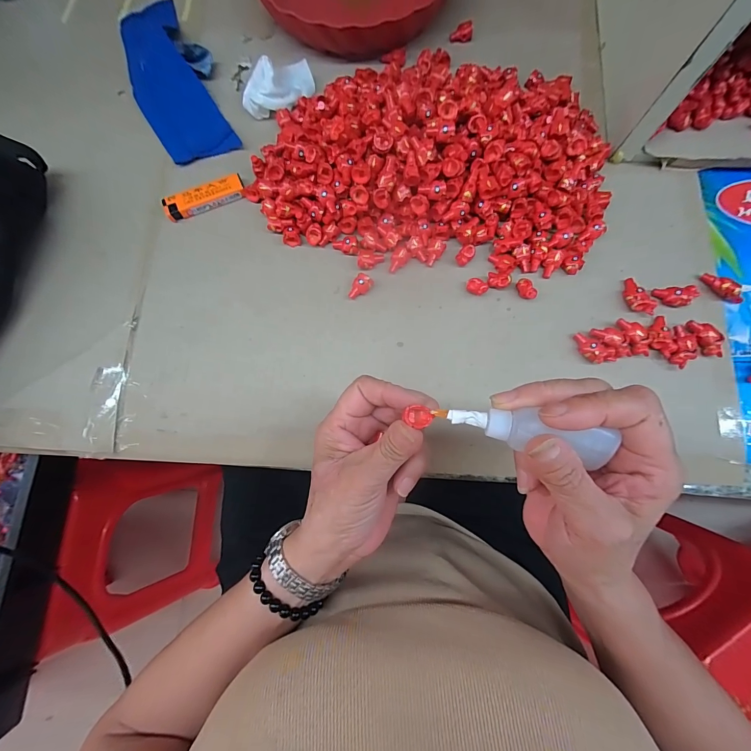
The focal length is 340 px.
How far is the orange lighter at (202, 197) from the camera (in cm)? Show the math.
Endpoints: (164, 212), (243, 185)
Physical size ≈ 8.4 cm
Apparent size = √((243 − 164)² + (212 − 185)²) = 83 px
Depth = focal length × physical size / apparent size = 340 × 8.4 / 83 = 34.4 cm
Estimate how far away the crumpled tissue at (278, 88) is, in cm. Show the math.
Endpoints: (243, 89), (315, 89)
Physical size ≈ 7.7 cm
Apparent size = 315 − 243 = 72 px
Depth = focal length × physical size / apparent size = 340 × 7.7 / 72 = 36.4 cm
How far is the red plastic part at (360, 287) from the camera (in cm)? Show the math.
Endpoints: (368, 275), (351, 299)
Physical size ≈ 2.8 cm
Apparent size = √((368 − 351)² + (299 − 275)²) = 29 px
Depth = focal length × physical size / apparent size = 340 × 2.8 / 29 = 32.8 cm
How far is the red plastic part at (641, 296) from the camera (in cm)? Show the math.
Endpoints: (622, 283), (654, 311)
Physical size ≈ 3.9 cm
Apparent size = √((654 − 622)² + (311 − 283)²) = 43 px
Depth = focal length × physical size / apparent size = 340 × 3.9 / 43 = 30.8 cm
